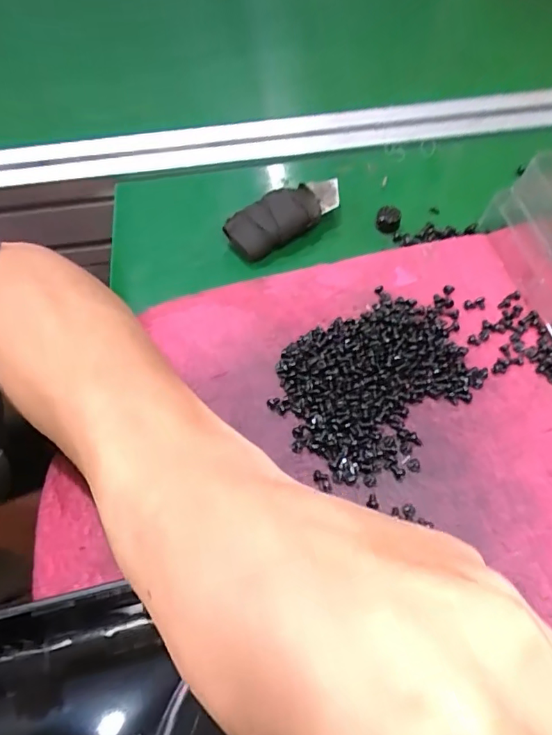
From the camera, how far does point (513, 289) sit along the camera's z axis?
0.901 ft

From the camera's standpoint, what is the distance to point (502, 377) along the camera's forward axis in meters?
0.248

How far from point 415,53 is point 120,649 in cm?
128.3

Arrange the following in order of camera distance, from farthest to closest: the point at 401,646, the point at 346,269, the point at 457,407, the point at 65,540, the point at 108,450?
the point at 346,269 → the point at 457,407 → the point at 65,540 → the point at 108,450 → the point at 401,646

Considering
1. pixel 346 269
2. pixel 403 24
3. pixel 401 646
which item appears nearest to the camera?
pixel 401 646

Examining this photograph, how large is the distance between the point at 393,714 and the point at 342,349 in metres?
0.173

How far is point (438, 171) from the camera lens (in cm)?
32.5

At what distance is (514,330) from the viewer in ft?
0.852

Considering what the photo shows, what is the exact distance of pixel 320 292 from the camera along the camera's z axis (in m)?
0.277

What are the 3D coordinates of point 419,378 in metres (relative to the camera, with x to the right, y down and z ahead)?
(0.068, 0.005, 0.246)

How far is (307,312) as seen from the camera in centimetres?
27.1

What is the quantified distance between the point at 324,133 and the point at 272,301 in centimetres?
16.2

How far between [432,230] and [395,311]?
77 mm

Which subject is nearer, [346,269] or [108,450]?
[108,450]

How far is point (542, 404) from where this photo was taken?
0.790ft

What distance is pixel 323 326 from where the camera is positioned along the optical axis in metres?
0.266

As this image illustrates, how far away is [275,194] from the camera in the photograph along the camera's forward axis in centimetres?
30.3

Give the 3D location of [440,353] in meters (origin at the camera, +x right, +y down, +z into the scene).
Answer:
(0.080, -0.007, 0.252)

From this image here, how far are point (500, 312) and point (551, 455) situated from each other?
0.077 metres

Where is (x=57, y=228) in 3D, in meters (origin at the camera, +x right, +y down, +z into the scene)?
(-0.162, -0.103, 0.385)

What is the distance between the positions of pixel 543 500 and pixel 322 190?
0.206 m

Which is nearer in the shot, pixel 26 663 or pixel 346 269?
pixel 26 663

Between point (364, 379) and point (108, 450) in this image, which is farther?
point (364, 379)
